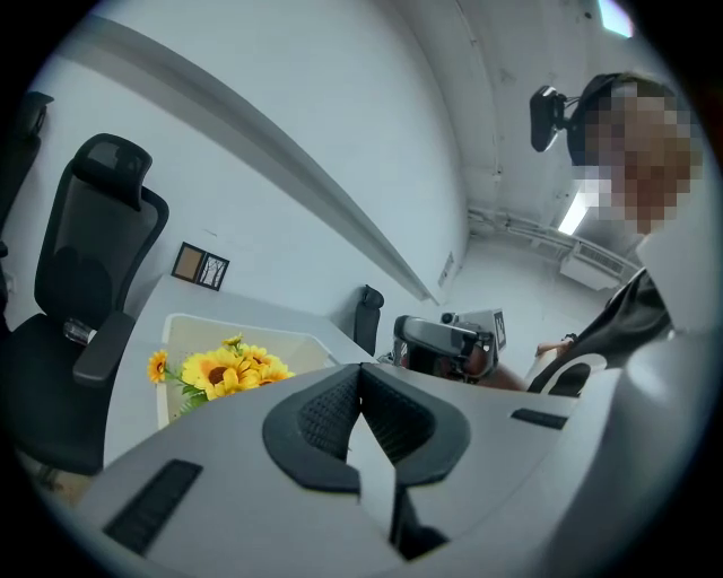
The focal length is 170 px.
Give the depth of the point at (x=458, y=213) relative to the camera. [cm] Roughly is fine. 216 cm
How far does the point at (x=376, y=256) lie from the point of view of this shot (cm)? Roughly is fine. 141 cm
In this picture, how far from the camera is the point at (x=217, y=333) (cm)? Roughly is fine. 27 cm
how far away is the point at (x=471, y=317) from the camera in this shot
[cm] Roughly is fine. 22 cm
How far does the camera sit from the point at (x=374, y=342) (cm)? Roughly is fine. 152 cm
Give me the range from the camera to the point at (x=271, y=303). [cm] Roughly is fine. 89 cm
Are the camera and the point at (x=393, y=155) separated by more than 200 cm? no
